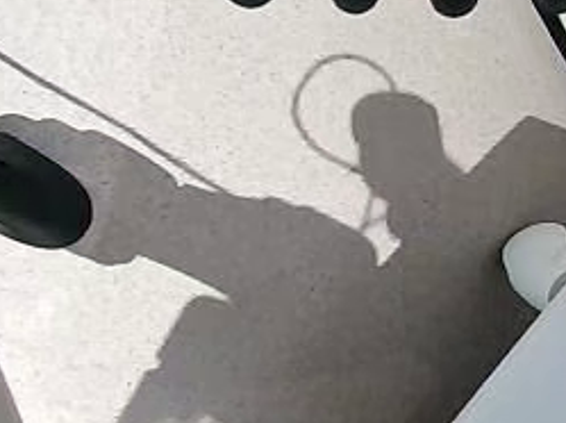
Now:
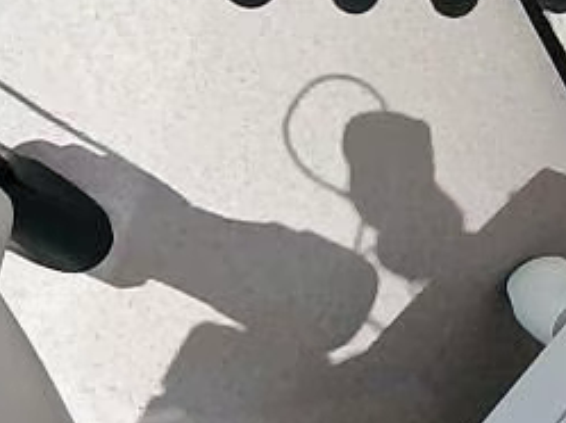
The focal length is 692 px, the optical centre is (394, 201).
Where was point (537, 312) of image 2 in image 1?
[533, 279]
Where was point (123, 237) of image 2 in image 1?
[104, 212]
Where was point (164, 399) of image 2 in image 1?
[155, 374]
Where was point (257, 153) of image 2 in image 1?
[240, 123]
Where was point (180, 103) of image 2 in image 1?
[157, 72]
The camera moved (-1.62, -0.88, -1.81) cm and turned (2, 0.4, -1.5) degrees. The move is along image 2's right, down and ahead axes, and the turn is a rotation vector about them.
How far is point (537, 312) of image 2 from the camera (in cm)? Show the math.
Same point in image 1: (533, 279)
Lens distortion: small
With the camera's turn undone = (533, 279) rotated by (-2, -0.4, 1.5) degrees = (526, 307)
Disparity in x = 526 - 537 = -11 px
Pixels from centre = 526 - 394 = 132 px
Depth = (focal length × move right - pixels from centre × move ahead) / disparity = (692 × (-1.62) - 132 × (-1.81)) / (-11) = (-1121.04 - (-238.92)) / (-11) = -882.12 / (-11) = 80.2 cm
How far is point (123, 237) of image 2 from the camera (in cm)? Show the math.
Same point in image 1: (104, 212)
Lens distortion: small
With the camera's turn undone = (104, 212) rotated by (-2, -0.4, 1.5) degrees = (98, 229)
Disparity in x = 98 - 123 = -25 px
Pixels from centre = 98 - 394 = -296 px
Depth = (focal length × move right - pixels from centre × move ahead) / disparity = (692 × (-1.62) - (-296) × (-1.81)) / (-25) = (-1121.04 - 535.76) / (-25) = -1656.8 / (-25) = 66.3 cm
